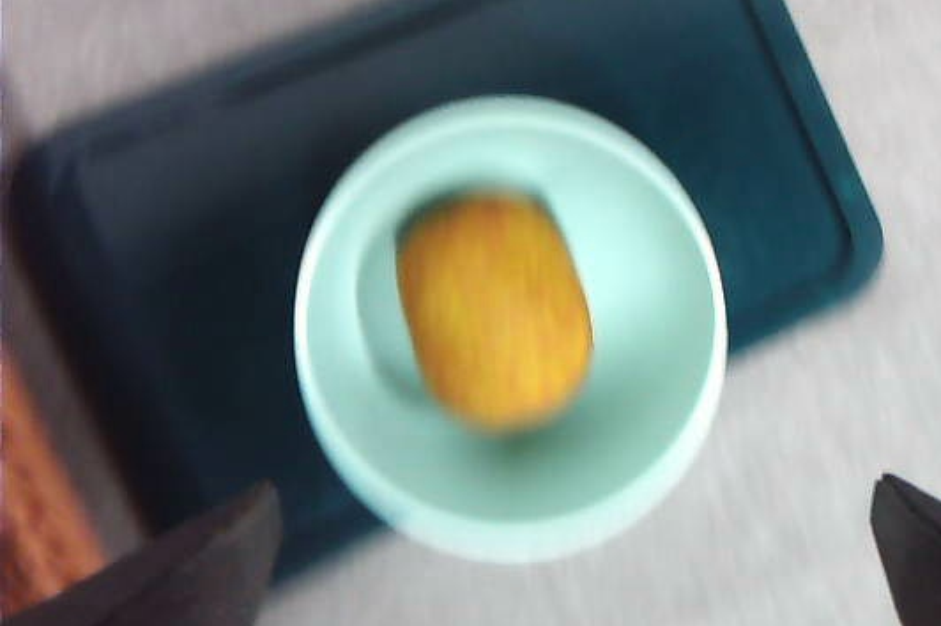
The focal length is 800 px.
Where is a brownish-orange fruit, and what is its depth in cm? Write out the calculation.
Pixel: (492, 308)
Opposite edges: (464, 196), (528, 425)
Apparent size = √((528 - 464)² + (425 - 196)²) = 238 px
True size ≈ 7.4 cm
Depth = focal length × true size / apparent size = 800 × 7.4 / 238 = 24.9 cm
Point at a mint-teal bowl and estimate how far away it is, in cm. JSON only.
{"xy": [533, 510], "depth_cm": 23.9}
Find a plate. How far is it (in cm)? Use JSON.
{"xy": [708, 96], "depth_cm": 29.8}
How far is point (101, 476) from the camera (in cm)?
25.6
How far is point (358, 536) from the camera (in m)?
0.272
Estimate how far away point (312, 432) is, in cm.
27.1
